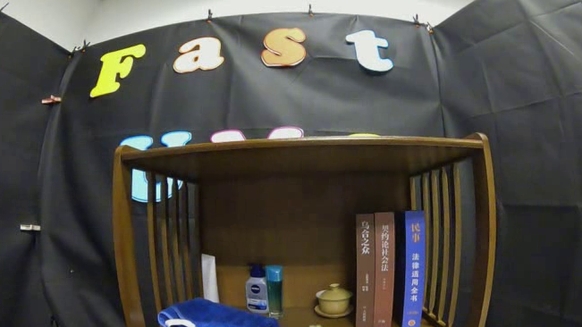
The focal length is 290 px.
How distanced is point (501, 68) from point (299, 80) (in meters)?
0.840

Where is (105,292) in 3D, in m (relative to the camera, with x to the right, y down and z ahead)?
(-0.810, 0.587, 0.956)

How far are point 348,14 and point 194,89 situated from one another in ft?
2.848

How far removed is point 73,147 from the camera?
1.103m

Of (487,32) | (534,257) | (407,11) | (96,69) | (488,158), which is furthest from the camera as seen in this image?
(407,11)

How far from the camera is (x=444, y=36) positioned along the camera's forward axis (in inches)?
47.54

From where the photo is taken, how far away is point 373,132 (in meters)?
1.110

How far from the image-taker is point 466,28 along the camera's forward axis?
3.529 feet

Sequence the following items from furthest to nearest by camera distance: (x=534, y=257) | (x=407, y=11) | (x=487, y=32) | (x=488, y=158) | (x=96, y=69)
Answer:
(x=407, y=11)
(x=96, y=69)
(x=487, y=32)
(x=534, y=257)
(x=488, y=158)

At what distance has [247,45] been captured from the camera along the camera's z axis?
4.035 feet

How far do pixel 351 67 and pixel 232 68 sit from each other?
50.0 cm

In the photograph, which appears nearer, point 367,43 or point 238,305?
point 238,305

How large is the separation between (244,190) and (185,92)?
69.8 cm

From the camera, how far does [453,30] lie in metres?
1.153

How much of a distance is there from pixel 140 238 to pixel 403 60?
1.392 meters

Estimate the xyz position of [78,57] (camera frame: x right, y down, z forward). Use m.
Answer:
(-1.191, -0.784, 1.242)

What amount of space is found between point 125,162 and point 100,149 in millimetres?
894

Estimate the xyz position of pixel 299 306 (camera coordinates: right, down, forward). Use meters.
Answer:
(0.020, 0.404, 0.648)

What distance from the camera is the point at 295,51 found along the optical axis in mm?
1219

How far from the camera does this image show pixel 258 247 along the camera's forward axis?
27.23 inches

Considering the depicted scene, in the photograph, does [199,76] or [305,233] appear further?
[199,76]

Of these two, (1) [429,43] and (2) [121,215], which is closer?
(2) [121,215]

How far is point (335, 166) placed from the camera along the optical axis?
0.579m
